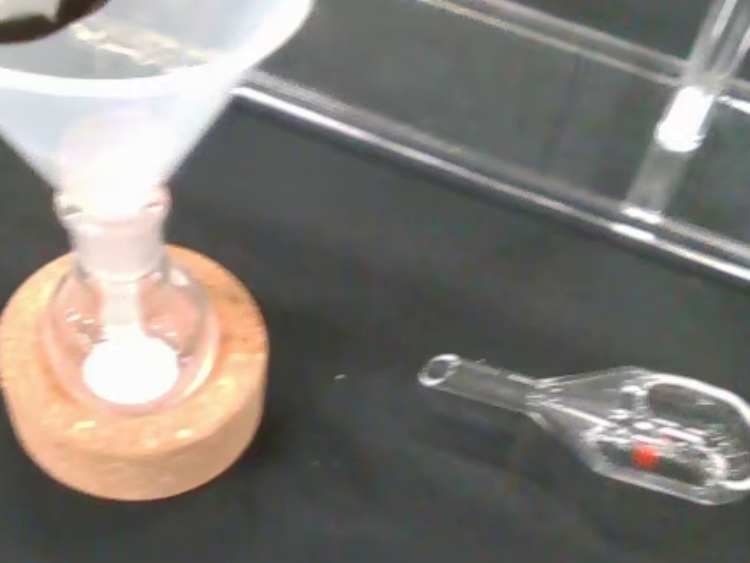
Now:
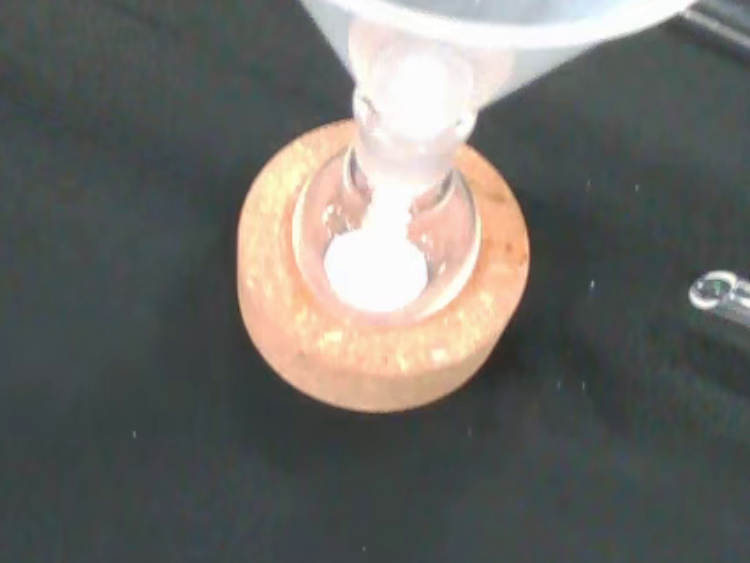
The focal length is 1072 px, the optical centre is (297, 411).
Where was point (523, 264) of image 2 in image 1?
[260, 353]
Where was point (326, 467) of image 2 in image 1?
[93, 554]
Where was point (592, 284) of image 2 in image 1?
[338, 377]
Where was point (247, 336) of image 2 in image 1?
[17, 442]
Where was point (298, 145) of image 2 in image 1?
[46, 269]
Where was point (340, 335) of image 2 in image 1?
[93, 423]
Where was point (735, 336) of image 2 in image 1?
[469, 414]
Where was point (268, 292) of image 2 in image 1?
[23, 389]
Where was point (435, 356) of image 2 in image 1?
[181, 434]
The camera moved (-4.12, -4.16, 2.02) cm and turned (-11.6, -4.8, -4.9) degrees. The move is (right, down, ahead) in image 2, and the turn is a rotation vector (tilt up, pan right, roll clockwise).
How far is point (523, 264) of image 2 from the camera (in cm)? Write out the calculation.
Same point in image 1: (260, 353)
Lens distortion: small
With the camera's turn undone = (260, 353) rotated by (11.6, 4.8, 4.9) degrees = (365, 131)
Shift in x = 365 - 523 = -158 px
Pixels from centre = 365 - 297 = 68 px
Depth = (focal length * move right - pixels from centre * move ahead) / shift = (1072 * (-4.12) - 68 * 2.02) / (-158) = (-4416.64 - 137.36) / (-158) = -4554 / (-158) = 28.8 cm
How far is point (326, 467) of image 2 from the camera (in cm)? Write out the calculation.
Same point in image 1: (93, 554)
Lens distortion: small
With the camera's turn undone = (93, 554) rotated by (11.6, 4.8, 4.9) degrees = (184, 322)
Shift in y = 322 - 467 = -145 px
Pixels from centre = 322 - 411 = -89 px
Depth = (focal length * move down - pixels from centre * move ahead) / shift = (1072 * (-4.16) - (-89) * 2.02) / (-145) = (-4459.52 - (-179.78)) / (-145) = -4279.74 / (-145) = 29.5 cm
